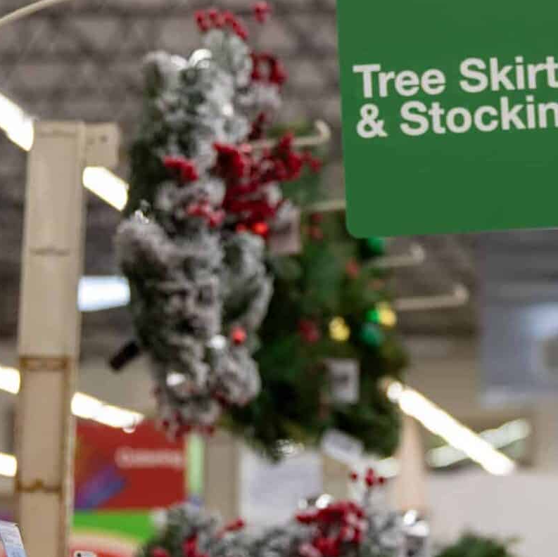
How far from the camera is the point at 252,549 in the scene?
15.1ft

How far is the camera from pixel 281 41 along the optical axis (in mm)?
18290

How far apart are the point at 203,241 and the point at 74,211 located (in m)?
0.49

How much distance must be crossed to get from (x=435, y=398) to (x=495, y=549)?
26.1 m

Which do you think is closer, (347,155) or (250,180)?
(347,155)

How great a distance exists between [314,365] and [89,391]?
20945mm

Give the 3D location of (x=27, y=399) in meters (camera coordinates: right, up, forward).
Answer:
(-0.68, -0.33, 4.47)

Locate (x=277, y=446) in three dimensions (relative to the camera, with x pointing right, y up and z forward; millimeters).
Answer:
(-4, -550, 5383)

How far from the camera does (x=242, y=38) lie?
4.67 m

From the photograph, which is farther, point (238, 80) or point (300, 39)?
point (300, 39)

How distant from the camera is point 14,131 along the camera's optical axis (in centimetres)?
612

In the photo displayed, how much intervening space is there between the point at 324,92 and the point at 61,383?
1528 cm

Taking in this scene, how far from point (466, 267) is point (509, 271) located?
1341 cm

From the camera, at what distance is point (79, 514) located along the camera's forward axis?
11021mm

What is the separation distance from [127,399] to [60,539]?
1983cm

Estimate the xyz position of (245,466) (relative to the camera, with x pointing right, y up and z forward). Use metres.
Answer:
(-0.22, -1.26, 11.08)

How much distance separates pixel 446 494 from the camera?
53.5 ft

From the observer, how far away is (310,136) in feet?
18.0

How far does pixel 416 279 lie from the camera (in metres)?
28.9

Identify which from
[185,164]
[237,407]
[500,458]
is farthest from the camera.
[500,458]

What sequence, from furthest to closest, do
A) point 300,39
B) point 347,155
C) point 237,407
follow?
point 300,39
point 237,407
point 347,155

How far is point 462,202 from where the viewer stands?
3.24 metres

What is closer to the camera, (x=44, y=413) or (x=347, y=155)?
(x=347, y=155)
